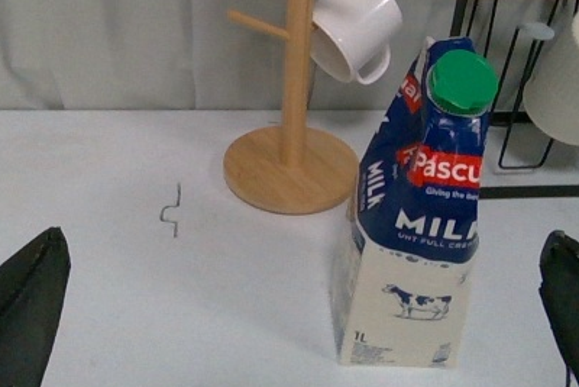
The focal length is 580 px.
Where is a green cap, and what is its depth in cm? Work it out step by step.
Position in the image: (463, 81)
Edge pixels: (434, 65), (491, 102)
Apparent size = √((491 − 434)² + (102 − 65)²) = 68 px
Physical size ≈ 3.2 cm
Distance = focal length × physical size / apparent size = 580 × 3.2 / 68 = 27.3 cm
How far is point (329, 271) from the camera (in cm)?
43.9
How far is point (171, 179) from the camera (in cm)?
54.0
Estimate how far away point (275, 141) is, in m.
0.567
